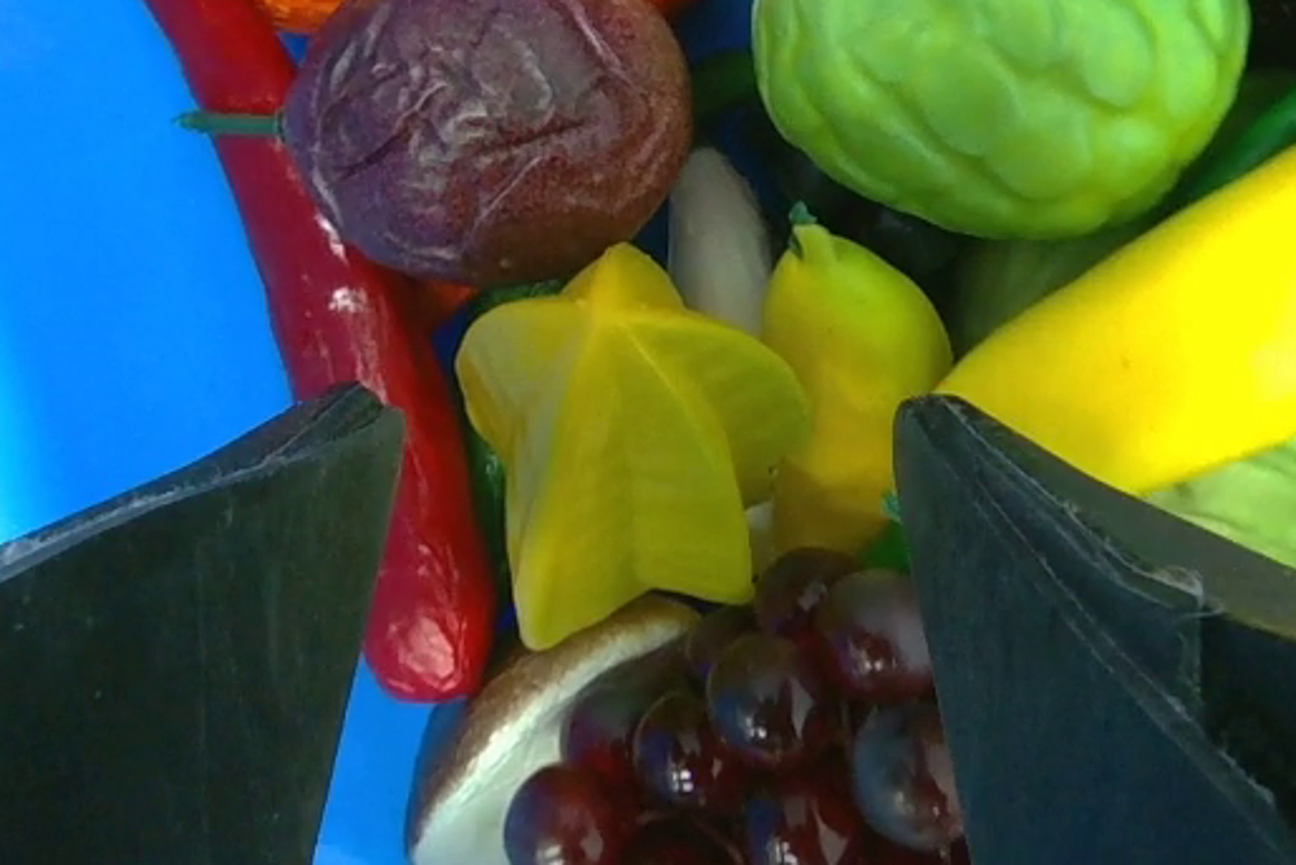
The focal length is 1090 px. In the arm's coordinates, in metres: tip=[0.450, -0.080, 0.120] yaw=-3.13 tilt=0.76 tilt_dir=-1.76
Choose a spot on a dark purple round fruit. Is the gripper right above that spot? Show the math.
Dark purple round fruit: at (568, 820)
Going straight down, the gripper lands at: (627, 388)
Error right in the image ≈ -0.008 m
Error up in the image ≈ -0.074 m
Image right, in the arm's axes = (cos(yaw), sin(yaw)) = (cos(-3.13), sin(-3.13)) = (-1.000, -0.012)
Image up, in the arm's axes = (-sin(yaw), cos(yaw)) = (0.012, -1.000)
Move = error right · image right + error up · image up = -0.008 · (-1.000, -0.012) + (-0.074) · (0.012, -1.000) = (0.007, 0.074) m
Goal = tip + move = (0.450, -0.080) + (0.007, 0.074) = (0.457, -0.006) m
Length of the move = √(0.007² + 0.074²) = 0.074 m
Lined up (within 0.02 m)? 0.074 ≥ 0.02, so no
